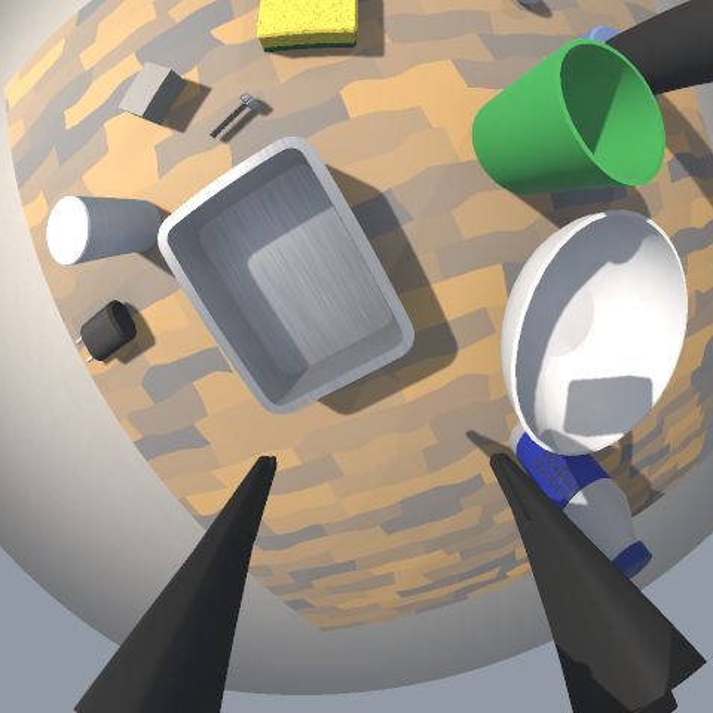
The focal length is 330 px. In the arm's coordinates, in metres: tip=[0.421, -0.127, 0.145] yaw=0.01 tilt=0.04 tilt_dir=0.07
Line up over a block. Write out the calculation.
Block: pixel (153, 92)
Going straight down, the gripper lands at: (363, 337)
Gap right in the picture ~ -0.141 m
Gap up in the picture ~ 0.184 m
Picture right, in the arm's axes = (cos(yaw), sin(yaw)) = (cos(0.01), sin(0.01)) = (1.000, 0.010)
Picture up, in the arm's axes = (-sin(yaw), cos(yaw)) = (-0.010, 1.000)
Move = gap right * picture right + gap up * picture up = -0.141 * (1.000, 0.010) + 0.184 * (-0.010, 1.000) = (-0.143, 0.183) m
New position = tip + move = (0.421, -0.127) + (-0.143, 0.183) = (0.278, 0.056) m
Distance to move = sqrt((-0.143)**2 + 0.183**2) = 0.232 m
Lined up before moving (within 0.02 m)? 0.232 >= 0.02, so no
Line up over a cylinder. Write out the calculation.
Cylinder: pixel (100, 228)
Going straight down, the gripper lands at: (363, 337)
Gap right in the picture ~ -0.148 m
Gap up in the picture ~ 0.089 m
Picture right, in the arm's axes = (cos(yaw), sin(yaw)) = (cos(0.01), sin(0.01)) = (1.000, 0.010)
Picture up, in the arm's axes = (-sin(yaw), cos(yaw)) = (-0.010, 1.000)
Move = gap right * picture right + gap up * picture up = -0.148 * (1.000, 0.010) + 0.089 * (-0.010, 1.000) = (-0.149, 0.088) m
New position = tip + move = (0.421, -0.127) + (-0.149, 0.088) = (0.272, -0.039) m
Distance to move = sqrt((-0.149)**2 + 0.088**2) = 0.173 m
Lined up before moving (within 0.02 m)? 0.173 >= 0.02, so no
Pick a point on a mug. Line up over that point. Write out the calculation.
Mug: pixel (544, 132)
Going straight down, the gripper lands at: (363, 337)
Gap right in the picture ~ 0.080 m
Gap up in the picture ~ 0.129 m
Picture right, in the arm's axes = (cos(yaw), sin(yaw)) = (cos(0.01), sin(0.01)) = (1.000, 0.010)
Picture up, in the arm's axes = (-sin(yaw), cos(yaw)) = (-0.010, 1.000)
Move = gap right * picture right + gap up * picture up = 0.080 * (1.000, 0.010) + 0.129 * (-0.010, 1.000) = (0.079, 0.130) m
New position = tip + move = (0.421, -0.127) + (0.079, 0.130) = (0.500, 0.003) m
Distance to move = sqrt(0.079**2 + 0.130**2) = 0.152 m
Lined up before moving (within 0.02 m)? 0.152 >= 0.02, so no
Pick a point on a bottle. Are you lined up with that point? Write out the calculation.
Bottle: pixel (585, 499)
Going straight down, the gripper lands at: (363, 337)
Gap right in the picture ~ 0.144 m
Gap up in the picture ~ -0.079 m
Picture right, in the arm's axes = (cos(yaw), sin(yaw)) = (cos(0.01), sin(0.01)) = (1.000, 0.010)
Picture up, in the arm's axes = (-sin(yaw), cos(yaw)) = (-0.010, 1.000)
Move = gap right * picture right + gap up * picture up = 0.144 * (1.000, 0.010) + (-0.079) * (-0.010, 1.000) = (0.145, -0.078) m
New position = tip + move = (0.421, -0.127) + (0.145, -0.078) = (0.566, -0.205) m
Distance to move = sqrt(0.145**2 + (-0.078)**2) = 0.165 m
Lined up (within 0.02 m)? 0.165 >= 0.02, so no
